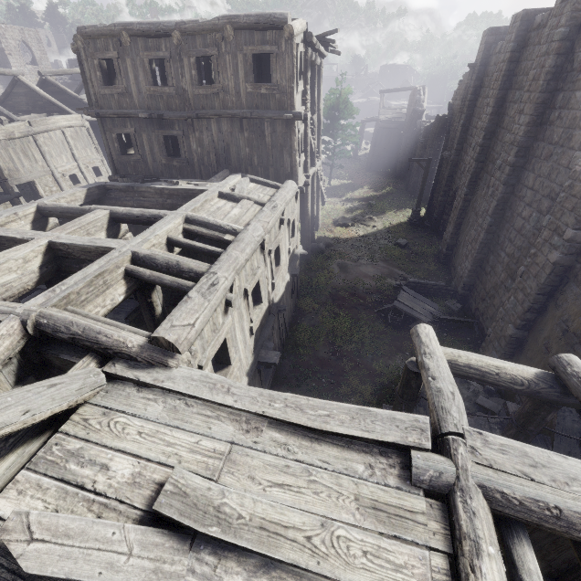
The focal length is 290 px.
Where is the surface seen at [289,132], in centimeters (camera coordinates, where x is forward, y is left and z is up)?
(1208, 6, 651)

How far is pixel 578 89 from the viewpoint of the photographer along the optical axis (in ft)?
27.9

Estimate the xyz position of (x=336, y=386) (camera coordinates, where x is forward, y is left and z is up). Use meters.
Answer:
(10.25, -1.61, -3.38)

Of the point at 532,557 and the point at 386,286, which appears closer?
the point at 532,557

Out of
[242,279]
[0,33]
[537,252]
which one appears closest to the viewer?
[242,279]

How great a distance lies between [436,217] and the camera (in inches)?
844

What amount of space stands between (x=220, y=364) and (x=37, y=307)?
3276 millimetres

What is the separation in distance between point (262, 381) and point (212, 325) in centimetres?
416

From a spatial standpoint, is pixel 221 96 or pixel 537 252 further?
pixel 221 96

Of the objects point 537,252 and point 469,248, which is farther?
point 469,248

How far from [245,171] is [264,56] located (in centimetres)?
480

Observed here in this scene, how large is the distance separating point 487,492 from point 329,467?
153 centimetres

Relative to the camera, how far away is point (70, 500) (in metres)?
2.92

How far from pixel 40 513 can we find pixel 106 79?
53.1ft

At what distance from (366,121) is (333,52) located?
25.5 meters

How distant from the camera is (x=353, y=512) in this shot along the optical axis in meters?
2.81

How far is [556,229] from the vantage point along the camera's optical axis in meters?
8.00

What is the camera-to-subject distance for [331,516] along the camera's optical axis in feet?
9.11

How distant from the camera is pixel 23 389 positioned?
3148 mm

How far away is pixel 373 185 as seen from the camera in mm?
30847

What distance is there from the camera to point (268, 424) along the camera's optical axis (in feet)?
11.6

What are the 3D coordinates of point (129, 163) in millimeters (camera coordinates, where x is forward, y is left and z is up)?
(14302, 7909, 6197)

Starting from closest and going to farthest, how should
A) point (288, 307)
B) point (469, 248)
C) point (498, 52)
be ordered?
point (288, 307) < point (469, 248) < point (498, 52)
